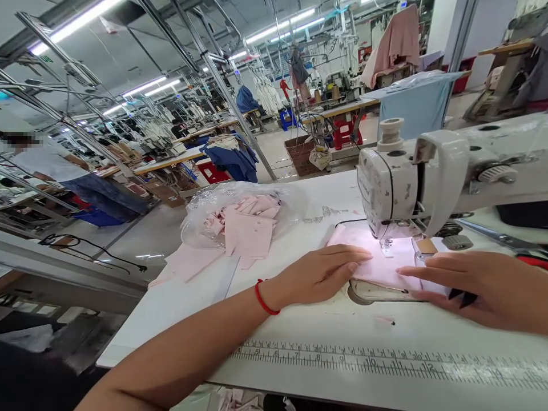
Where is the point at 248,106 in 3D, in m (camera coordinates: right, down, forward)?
(-0.564, -2.960, 4.034)

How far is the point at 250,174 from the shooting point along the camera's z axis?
6.029 feet

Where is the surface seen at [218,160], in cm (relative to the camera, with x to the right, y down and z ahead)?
(-51.8, -56.4, 168.7)

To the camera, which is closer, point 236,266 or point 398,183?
point 398,183

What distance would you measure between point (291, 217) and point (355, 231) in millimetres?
142

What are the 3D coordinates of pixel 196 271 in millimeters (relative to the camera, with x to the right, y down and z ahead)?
(-156, 177, 367)

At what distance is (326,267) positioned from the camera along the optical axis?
0.730ft

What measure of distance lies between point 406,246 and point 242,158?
1650 millimetres

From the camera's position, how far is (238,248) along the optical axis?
38.2 centimetres

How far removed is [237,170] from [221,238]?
1.52m

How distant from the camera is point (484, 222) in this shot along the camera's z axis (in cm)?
25.8

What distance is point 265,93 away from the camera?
3.50 meters

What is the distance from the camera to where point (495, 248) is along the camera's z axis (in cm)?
22.3

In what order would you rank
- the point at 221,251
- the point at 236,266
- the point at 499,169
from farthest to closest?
1. the point at 221,251
2. the point at 236,266
3. the point at 499,169

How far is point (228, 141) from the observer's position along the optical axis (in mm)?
1637

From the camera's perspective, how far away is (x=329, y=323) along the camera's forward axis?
22.0 centimetres

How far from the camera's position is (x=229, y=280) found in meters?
0.33

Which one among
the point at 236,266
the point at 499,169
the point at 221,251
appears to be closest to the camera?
the point at 499,169

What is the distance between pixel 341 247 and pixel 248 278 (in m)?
0.18

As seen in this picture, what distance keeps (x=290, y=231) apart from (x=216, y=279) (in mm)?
187

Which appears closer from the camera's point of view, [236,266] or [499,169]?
[499,169]

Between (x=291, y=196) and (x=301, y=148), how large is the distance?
1.58 meters
